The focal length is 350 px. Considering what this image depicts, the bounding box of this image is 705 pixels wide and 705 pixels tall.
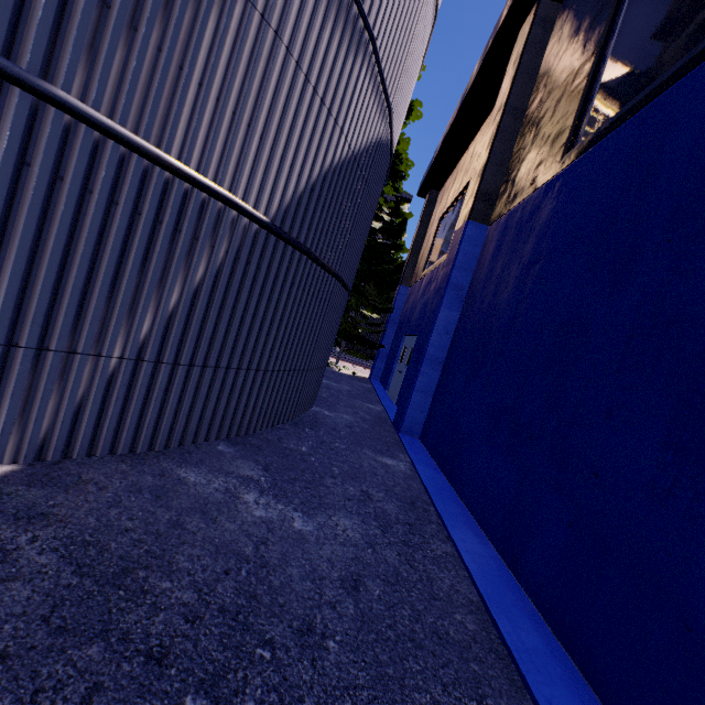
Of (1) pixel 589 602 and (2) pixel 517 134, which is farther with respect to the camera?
(2) pixel 517 134

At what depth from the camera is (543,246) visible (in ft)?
16.4

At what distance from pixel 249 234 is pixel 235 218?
268 millimetres

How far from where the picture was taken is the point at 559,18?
7.51m

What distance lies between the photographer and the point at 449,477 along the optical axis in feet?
18.7

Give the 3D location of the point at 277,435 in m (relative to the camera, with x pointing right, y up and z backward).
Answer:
(-1.17, -1.29, -5.48)

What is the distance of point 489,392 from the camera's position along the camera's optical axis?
523 cm

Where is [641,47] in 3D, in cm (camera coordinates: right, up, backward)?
(357, 376, -435)

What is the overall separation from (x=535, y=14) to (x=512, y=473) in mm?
9681

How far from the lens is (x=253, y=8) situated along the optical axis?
3.37m

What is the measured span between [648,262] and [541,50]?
25.0ft

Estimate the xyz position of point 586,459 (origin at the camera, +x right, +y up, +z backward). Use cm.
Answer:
(200, -92, -302)

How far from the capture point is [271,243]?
174 inches

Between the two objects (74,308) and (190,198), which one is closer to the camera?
(74,308)

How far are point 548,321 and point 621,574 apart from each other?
8.92 ft

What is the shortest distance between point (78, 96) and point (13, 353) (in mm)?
1962

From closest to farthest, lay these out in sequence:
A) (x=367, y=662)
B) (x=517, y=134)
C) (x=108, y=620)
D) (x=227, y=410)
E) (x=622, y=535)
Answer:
(x=108, y=620)
(x=367, y=662)
(x=622, y=535)
(x=227, y=410)
(x=517, y=134)

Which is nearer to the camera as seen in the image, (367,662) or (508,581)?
(367,662)

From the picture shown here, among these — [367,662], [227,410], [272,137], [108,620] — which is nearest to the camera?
[108,620]

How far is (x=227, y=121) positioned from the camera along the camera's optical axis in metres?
3.46

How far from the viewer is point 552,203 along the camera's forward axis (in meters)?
5.14

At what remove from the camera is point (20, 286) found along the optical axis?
261cm

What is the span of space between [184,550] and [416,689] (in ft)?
5.67
